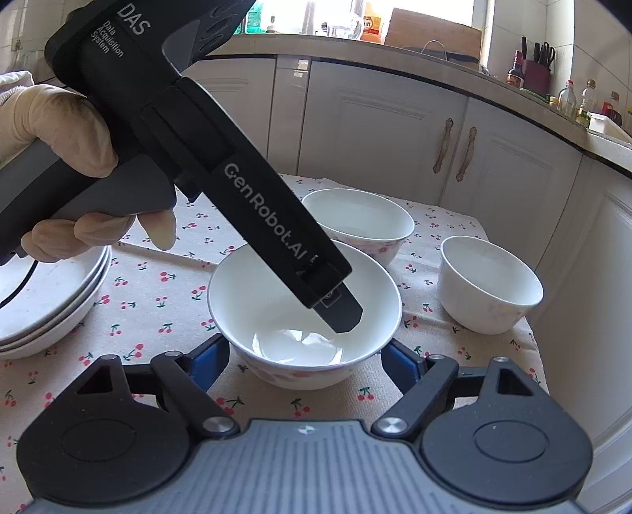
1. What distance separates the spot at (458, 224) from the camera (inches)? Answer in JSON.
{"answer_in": 16.3}
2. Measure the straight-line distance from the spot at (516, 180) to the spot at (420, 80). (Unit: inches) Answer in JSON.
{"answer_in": 13.5}
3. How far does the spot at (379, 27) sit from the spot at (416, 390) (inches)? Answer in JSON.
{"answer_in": 48.7}
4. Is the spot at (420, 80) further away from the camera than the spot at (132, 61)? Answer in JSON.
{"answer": true}
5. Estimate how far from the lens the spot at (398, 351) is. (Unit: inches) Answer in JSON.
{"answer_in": 4.6}
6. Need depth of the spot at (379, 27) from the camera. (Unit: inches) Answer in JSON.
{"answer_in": 31.8}
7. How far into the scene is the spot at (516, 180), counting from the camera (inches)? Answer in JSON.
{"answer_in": 22.9}
